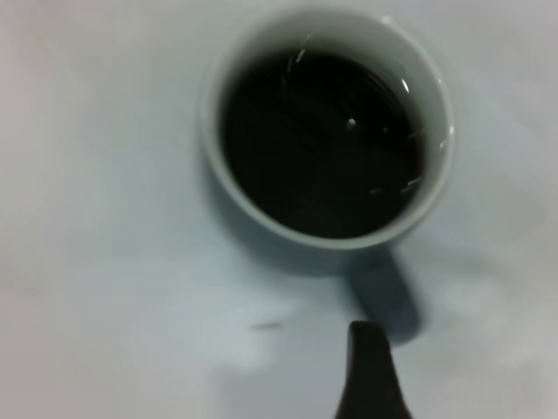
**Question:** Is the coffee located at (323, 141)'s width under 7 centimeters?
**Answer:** no

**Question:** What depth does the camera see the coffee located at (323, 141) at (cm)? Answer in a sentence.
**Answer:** The coffee located at (323, 141) appears at a camera distance of 27.2 centimeters.

